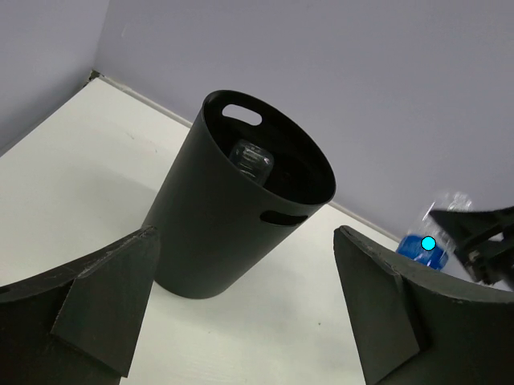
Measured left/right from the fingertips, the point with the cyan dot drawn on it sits 9.0 inches to the right.
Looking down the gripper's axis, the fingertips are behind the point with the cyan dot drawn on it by 5.1 inches.
